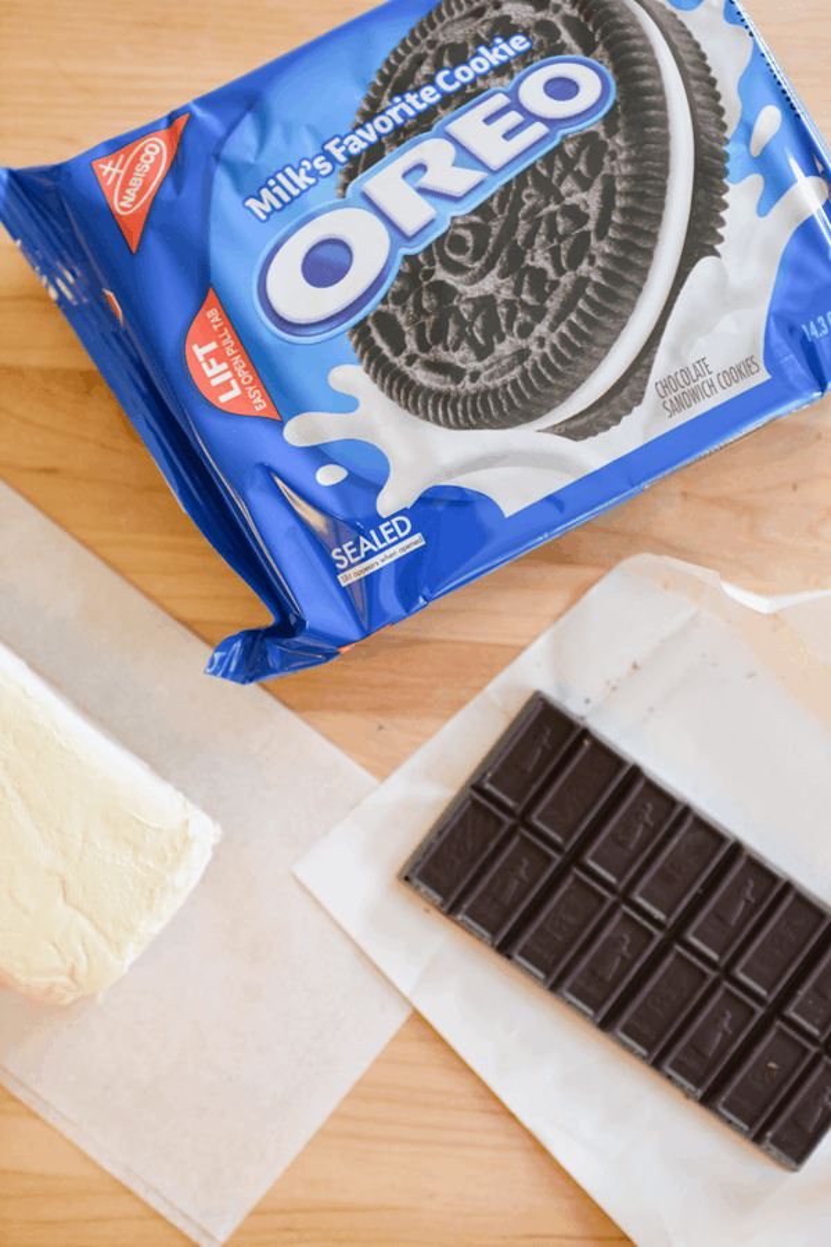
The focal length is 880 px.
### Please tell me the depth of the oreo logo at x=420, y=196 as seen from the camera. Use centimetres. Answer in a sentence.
The distance between the lens and the oreo logo at x=420, y=196 is 24.7 cm.

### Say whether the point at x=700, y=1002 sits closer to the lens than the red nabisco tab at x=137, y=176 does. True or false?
false

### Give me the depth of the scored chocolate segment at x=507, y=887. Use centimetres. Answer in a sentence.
The scored chocolate segment at x=507, y=887 appears at a camera distance of 28.7 cm.

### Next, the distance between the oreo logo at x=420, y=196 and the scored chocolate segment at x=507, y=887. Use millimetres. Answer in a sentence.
The oreo logo at x=420, y=196 and the scored chocolate segment at x=507, y=887 are 212 mm apart.

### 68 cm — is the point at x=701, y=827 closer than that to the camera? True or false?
true

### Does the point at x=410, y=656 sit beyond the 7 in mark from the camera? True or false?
true

